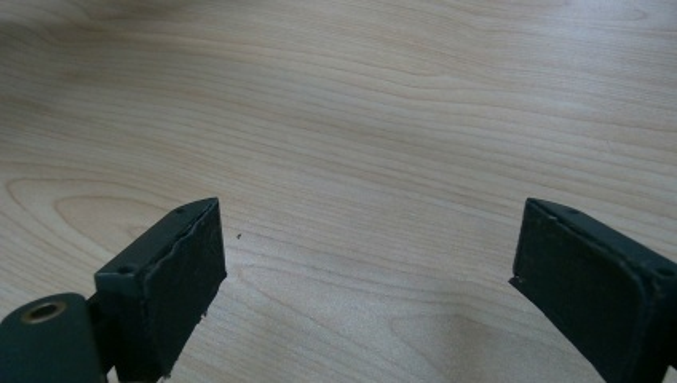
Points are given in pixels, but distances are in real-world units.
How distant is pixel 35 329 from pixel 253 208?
9.0cm

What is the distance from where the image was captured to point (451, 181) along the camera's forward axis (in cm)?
14.7

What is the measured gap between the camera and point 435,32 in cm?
20.2

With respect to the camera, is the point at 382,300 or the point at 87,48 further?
the point at 87,48

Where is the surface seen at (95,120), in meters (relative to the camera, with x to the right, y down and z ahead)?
(-0.122, -0.036, 0.173)

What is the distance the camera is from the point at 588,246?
0.218 feet

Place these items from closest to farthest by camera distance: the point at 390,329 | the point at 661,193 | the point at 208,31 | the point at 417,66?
the point at 390,329, the point at 661,193, the point at 417,66, the point at 208,31

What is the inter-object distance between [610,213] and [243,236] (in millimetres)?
145

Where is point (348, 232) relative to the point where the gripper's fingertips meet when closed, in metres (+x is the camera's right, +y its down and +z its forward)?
(-0.005, 0.010, 0.024)

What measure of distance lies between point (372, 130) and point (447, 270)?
0.239 ft

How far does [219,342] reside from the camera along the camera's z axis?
116 mm

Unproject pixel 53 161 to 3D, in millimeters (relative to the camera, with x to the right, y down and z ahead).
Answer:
(-132, -14, 160)

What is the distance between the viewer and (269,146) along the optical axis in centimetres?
16.1

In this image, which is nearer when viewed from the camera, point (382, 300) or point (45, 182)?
point (382, 300)

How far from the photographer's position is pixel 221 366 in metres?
0.112

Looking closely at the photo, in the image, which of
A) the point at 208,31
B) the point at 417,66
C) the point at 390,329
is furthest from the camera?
the point at 208,31

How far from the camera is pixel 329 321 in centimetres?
11.8

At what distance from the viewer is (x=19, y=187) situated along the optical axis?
6.00 inches

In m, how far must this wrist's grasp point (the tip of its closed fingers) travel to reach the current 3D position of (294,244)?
0.036

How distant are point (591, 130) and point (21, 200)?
25.6 cm

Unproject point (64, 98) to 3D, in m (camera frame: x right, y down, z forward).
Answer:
(-0.145, -0.049, 0.183)

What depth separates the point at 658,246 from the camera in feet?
0.420

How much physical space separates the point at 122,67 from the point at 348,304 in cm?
18.2

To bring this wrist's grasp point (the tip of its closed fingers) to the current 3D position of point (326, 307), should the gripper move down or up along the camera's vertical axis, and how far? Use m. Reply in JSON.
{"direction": "down", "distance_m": 0.034}

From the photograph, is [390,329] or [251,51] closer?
[390,329]

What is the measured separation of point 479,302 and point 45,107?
22.5 cm

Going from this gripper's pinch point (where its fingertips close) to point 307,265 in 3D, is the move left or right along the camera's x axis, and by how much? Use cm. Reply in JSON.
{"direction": "left", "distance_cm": 2.0}
